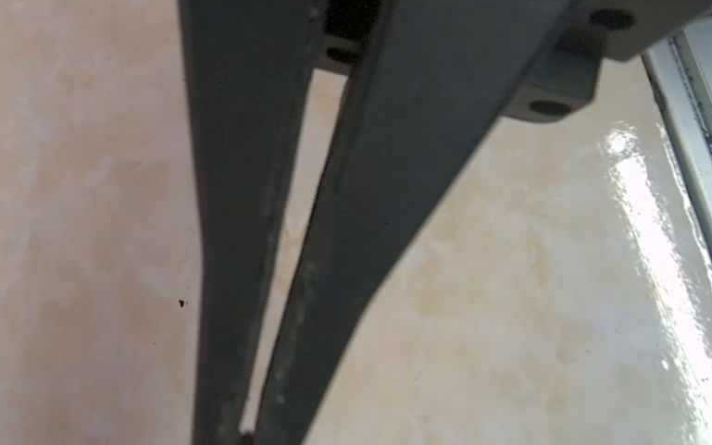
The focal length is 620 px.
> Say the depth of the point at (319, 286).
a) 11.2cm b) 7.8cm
b) 7.8cm
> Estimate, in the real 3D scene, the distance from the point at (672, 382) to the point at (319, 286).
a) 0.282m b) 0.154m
a) 0.282m
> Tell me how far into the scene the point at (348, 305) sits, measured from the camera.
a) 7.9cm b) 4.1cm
a) 7.9cm
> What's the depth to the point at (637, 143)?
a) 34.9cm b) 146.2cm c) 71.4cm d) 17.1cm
a) 34.9cm
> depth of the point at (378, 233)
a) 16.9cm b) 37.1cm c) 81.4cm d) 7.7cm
d) 7.7cm
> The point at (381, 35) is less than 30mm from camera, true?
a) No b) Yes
a) No
